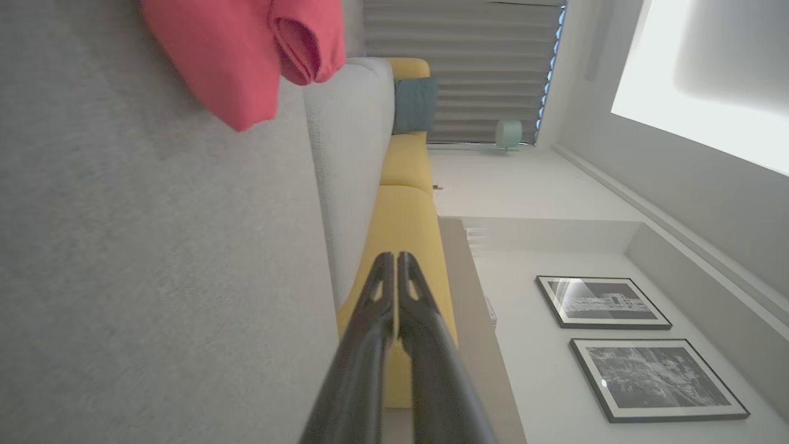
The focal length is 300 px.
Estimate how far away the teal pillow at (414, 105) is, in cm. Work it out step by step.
Real size ≈ 42.6 cm
Endpoints: (414, 130), (416, 79)
Size in the image = √((416 − 414)² + (130 − 79)²) = 51 px
Depth = focal length × real size ÷ size in the image = 300 × 42.6 ÷ 51 = 250.6 cm
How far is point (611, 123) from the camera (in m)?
2.733
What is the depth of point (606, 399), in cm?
123.1
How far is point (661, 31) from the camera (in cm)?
223.9
